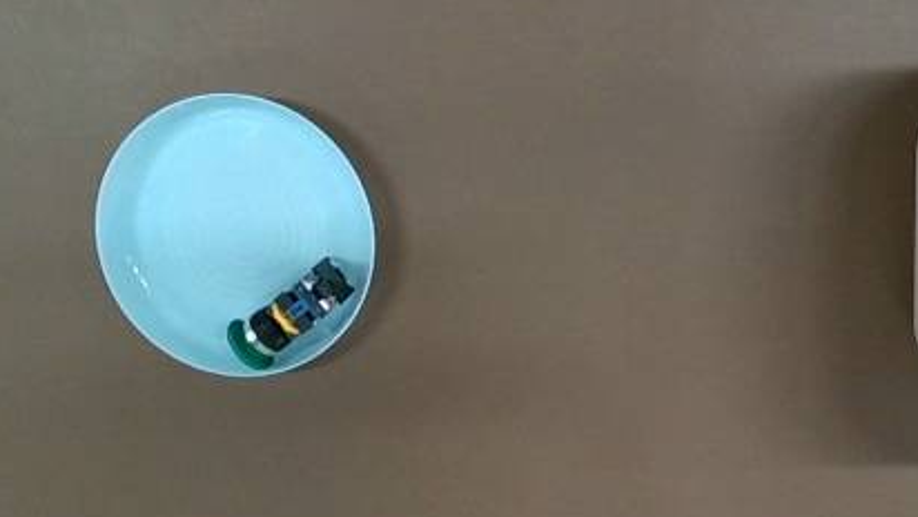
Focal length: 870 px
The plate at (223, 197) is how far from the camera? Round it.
56 cm

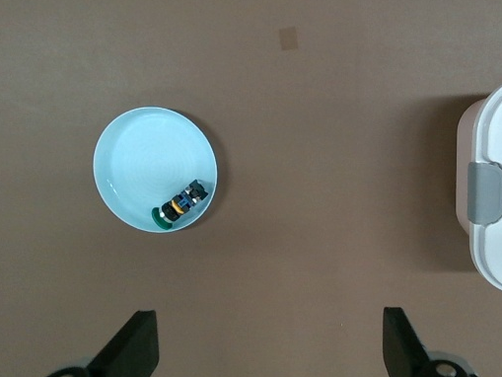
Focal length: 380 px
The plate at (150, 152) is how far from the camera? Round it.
56 cm

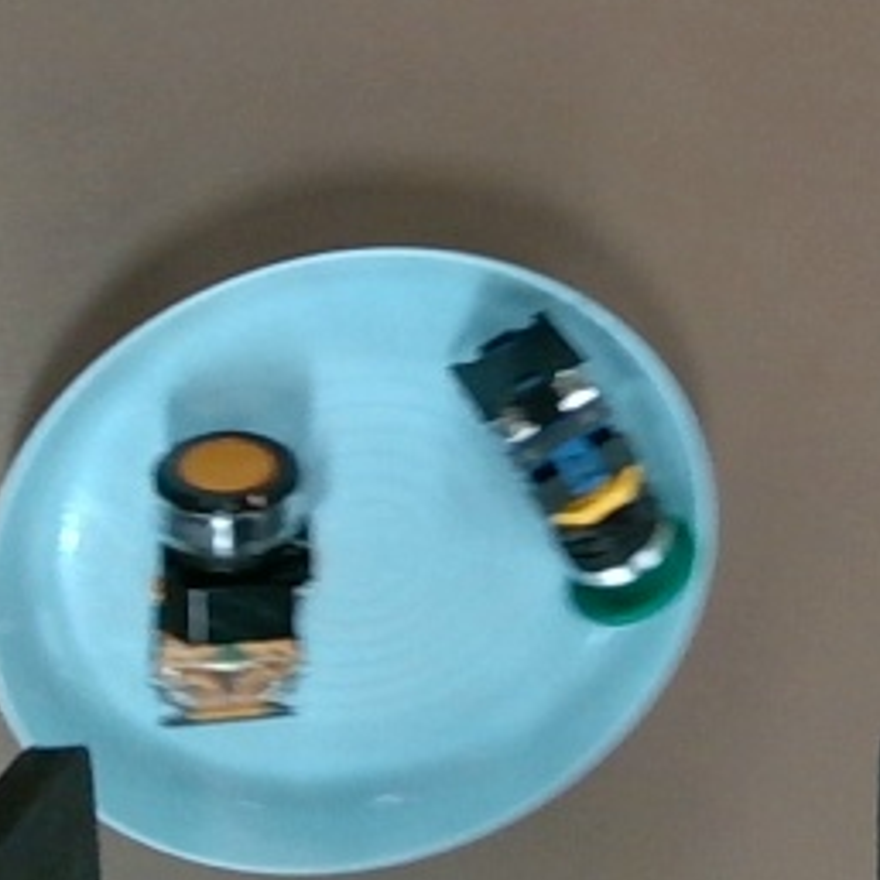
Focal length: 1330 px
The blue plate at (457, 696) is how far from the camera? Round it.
38 cm

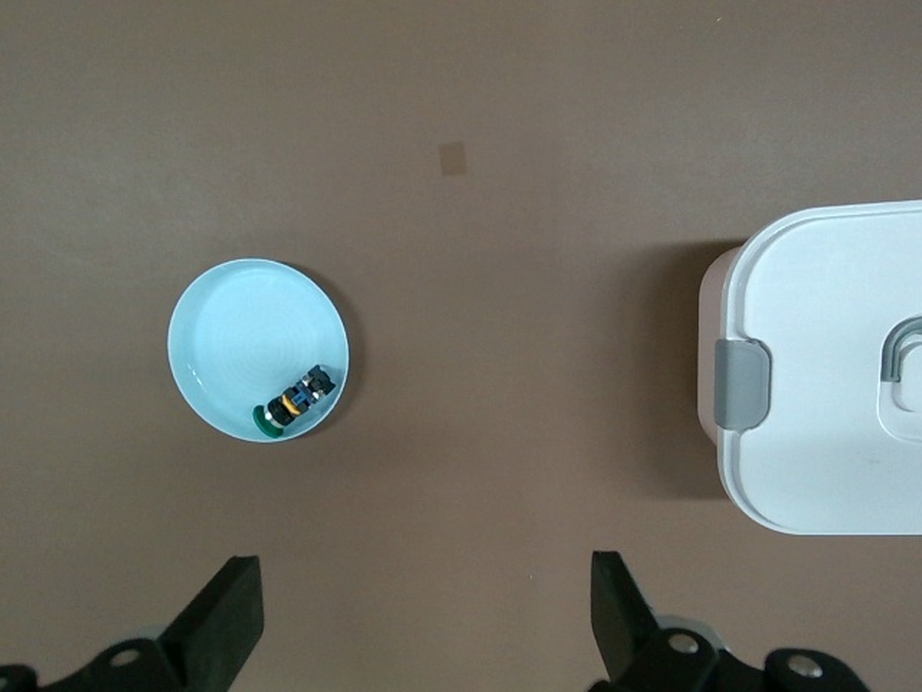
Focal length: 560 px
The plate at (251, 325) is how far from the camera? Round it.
56 cm

